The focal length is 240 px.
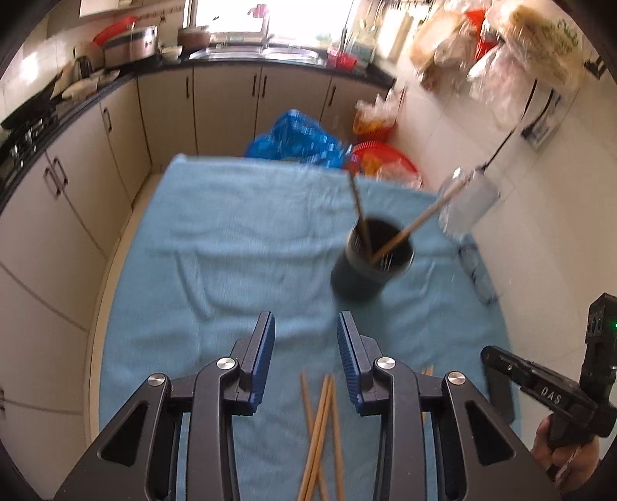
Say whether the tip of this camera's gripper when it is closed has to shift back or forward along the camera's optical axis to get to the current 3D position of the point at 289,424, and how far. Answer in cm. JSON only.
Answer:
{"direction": "forward", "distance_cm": 8.9}

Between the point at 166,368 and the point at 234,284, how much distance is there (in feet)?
0.468

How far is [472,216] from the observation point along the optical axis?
41.1 centimetres

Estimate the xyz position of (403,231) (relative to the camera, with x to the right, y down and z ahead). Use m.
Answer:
(0.119, -0.031, 0.274)

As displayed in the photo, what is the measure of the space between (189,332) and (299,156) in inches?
25.34

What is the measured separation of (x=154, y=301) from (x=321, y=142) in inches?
25.97

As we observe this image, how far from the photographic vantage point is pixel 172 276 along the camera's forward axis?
0.286m

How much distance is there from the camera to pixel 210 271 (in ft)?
0.998

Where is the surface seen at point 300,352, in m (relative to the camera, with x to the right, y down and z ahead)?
(-0.008, 0.116, 0.272)

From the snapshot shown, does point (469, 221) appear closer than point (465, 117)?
Yes

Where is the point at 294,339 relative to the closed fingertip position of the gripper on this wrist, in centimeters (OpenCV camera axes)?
(-1.5, 6.7, 14.9)

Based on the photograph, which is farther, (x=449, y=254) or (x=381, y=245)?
(x=449, y=254)

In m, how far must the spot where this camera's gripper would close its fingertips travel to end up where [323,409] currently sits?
0.178

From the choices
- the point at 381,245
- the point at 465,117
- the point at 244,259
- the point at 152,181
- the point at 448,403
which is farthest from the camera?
the point at 152,181

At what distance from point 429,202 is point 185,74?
4.240 ft

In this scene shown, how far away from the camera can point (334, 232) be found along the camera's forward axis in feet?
1.278

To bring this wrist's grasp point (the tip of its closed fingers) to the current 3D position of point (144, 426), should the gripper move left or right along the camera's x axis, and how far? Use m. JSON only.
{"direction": "left", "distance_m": 0.045}

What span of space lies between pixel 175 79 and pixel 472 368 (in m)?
1.600

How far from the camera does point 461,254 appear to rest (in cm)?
43.3

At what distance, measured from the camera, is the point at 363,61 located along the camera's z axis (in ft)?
3.814

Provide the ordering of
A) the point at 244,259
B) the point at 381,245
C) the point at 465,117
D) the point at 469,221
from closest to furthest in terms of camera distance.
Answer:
the point at 381,245 → the point at 244,259 → the point at 469,221 → the point at 465,117

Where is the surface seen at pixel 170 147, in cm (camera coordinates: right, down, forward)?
(-87.6, -70.4, 121.8)

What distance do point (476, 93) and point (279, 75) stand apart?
925mm

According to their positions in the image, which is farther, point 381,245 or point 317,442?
point 381,245

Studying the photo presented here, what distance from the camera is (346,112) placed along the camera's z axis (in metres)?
1.162

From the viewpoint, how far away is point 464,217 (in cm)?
42.3

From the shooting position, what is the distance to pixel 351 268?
274 mm
